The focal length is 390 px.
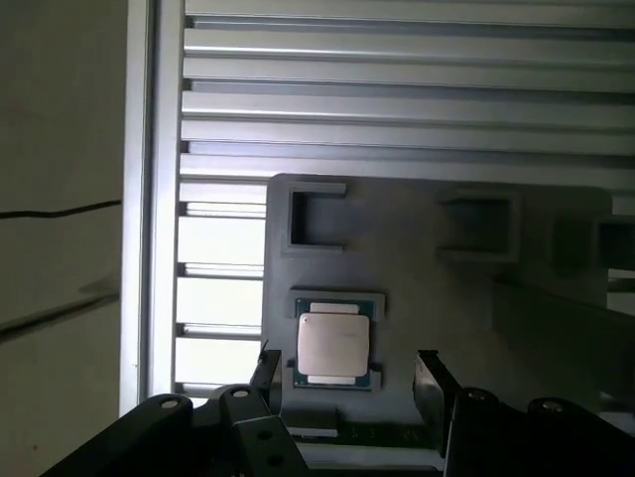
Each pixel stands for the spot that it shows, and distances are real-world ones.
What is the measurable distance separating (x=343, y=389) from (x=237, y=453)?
0.169m

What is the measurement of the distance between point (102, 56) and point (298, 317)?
3.755ft

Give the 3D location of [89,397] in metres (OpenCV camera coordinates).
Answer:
(-0.642, 0.431, 1.090)

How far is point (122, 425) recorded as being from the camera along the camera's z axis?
9.1cm

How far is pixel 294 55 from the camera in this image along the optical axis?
0.250 metres

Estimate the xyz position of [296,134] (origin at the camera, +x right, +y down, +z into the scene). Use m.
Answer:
(-0.014, -0.069, 0.251)

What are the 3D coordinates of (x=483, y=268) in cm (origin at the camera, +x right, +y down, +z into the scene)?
(10.4, 1.6, 24.5)

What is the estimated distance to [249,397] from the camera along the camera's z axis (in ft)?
0.356

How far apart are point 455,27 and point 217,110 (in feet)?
0.527

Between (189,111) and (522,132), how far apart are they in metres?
0.214

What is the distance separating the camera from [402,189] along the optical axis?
0.245 m

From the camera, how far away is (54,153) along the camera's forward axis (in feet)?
3.497

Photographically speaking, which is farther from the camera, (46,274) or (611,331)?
(46,274)

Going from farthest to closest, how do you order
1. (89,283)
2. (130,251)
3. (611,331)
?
(89,283)
(130,251)
(611,331)

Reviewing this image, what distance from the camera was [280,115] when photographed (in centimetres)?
25.1

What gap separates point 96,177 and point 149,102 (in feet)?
3.141

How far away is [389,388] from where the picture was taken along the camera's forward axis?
249 mm

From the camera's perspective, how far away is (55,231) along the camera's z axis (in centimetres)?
107.4

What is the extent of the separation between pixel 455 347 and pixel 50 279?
1.177 meters

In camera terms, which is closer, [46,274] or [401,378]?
[401,378]

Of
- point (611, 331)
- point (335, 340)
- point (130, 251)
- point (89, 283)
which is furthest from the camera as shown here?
point (89, 283)

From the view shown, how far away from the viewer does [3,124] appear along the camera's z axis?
1065mm

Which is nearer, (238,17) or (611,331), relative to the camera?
(611,331)
